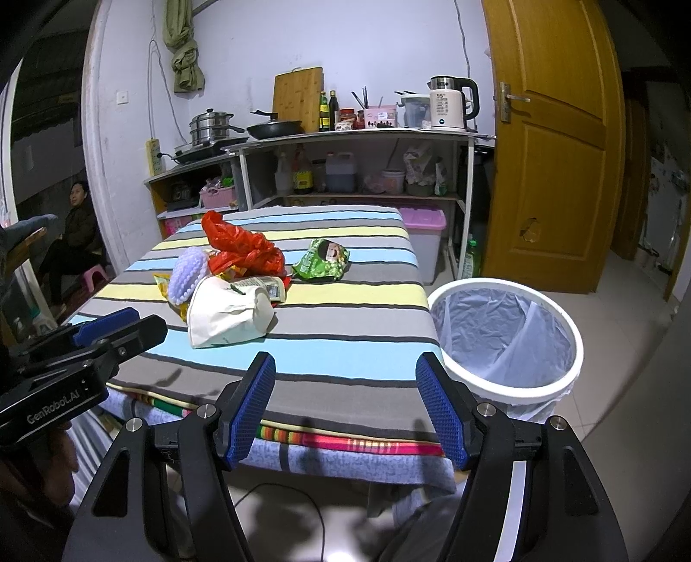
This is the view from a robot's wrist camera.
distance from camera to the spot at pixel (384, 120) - 100 centimeters.
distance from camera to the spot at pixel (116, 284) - 39 centimeters.
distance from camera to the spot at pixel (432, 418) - 9 centimeters.
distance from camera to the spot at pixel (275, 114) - 111 centimeters.
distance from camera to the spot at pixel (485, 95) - 103 centimeters.
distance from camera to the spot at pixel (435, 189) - 122 centimeters.
